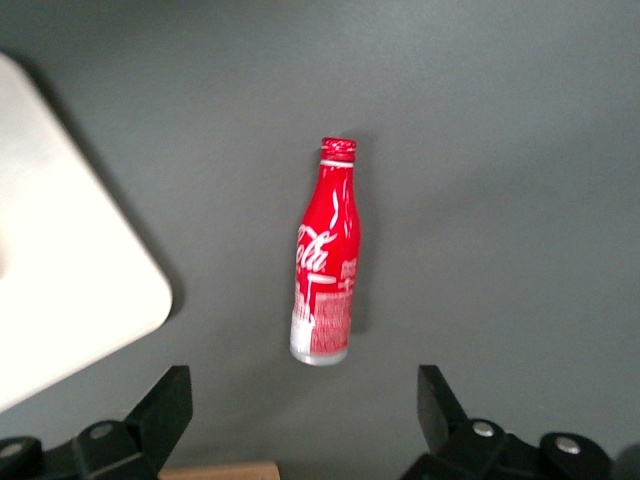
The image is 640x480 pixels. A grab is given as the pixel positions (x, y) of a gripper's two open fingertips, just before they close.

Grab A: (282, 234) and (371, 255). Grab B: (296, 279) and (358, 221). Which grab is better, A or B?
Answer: A

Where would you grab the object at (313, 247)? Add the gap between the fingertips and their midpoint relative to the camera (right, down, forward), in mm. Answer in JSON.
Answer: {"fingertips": [[284, 247], [369, 254]], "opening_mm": 71, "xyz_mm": [2, 9, 322]}

